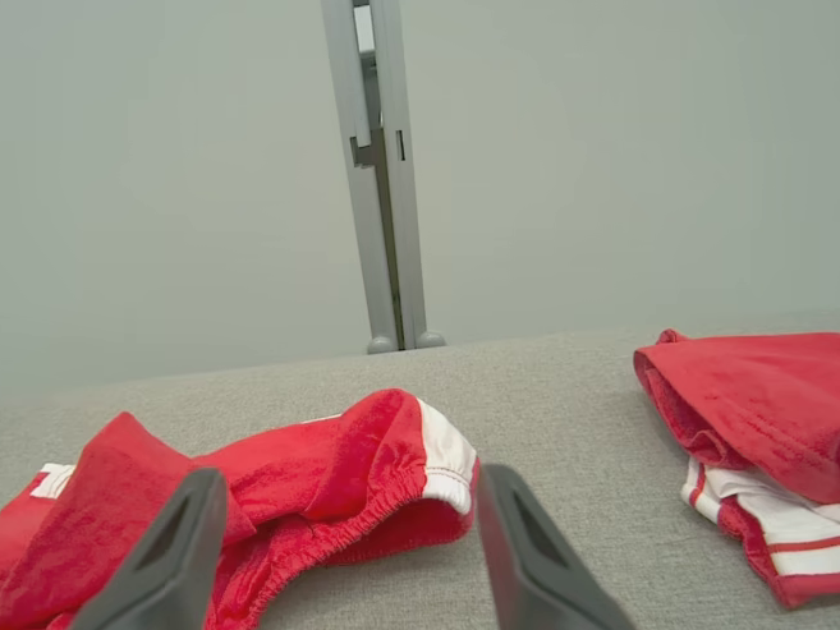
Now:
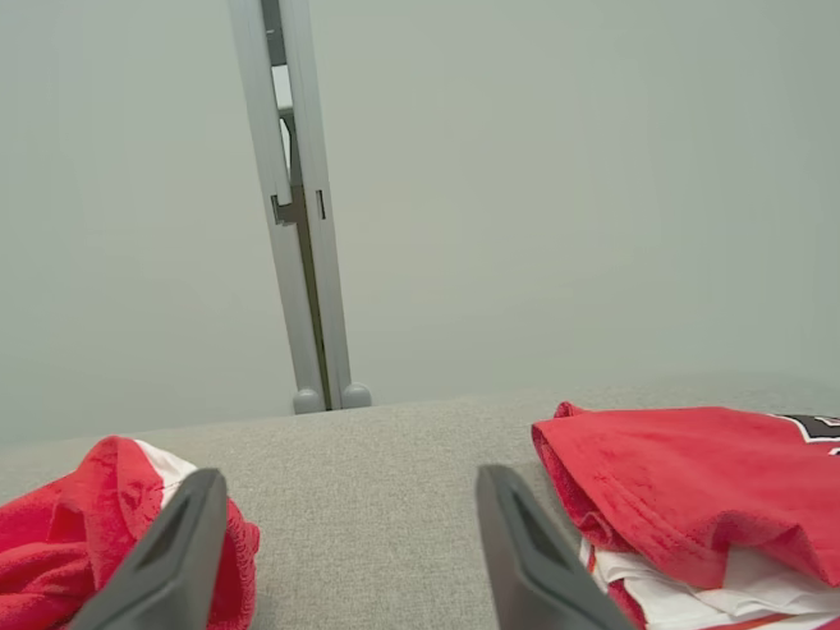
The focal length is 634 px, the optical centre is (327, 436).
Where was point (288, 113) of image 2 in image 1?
[369, 56]
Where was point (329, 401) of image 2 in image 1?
[403, 345]
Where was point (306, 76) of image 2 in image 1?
[389, 20]
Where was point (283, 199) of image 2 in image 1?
[362, 141]
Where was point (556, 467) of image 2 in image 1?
[663, 389]
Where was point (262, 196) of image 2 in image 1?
[341, 138]
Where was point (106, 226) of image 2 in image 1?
[186, 173]
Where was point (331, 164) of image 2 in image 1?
[412, 102]
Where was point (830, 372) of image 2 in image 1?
out of view
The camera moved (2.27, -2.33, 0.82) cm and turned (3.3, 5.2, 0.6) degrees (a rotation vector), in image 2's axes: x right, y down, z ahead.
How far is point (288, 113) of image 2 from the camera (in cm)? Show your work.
In image 1: (369, 56)
Lens distortion: small
With the camera's turn undone = (369, 56) rotated by (-3.3, -5.2, -0.6) degrees = (307, 104)
Parallax in x = 307 − 288 = 19 px
Pixels from centre = 307 − 327 = -20 px
Depth = (focal length × move right − pixels from centre × move ahead) / parallax = (634 × 2.27 − (-20) × 0.82) / 19 = (1439.18 − (-16.4)) / 19 = 1455.58 / 19 = 76.6 cm
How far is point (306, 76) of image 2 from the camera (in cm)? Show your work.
In image 1: (389, 20)
Lens distortion: too large to triangulate
Estimated depth ≈ 73.2 cm
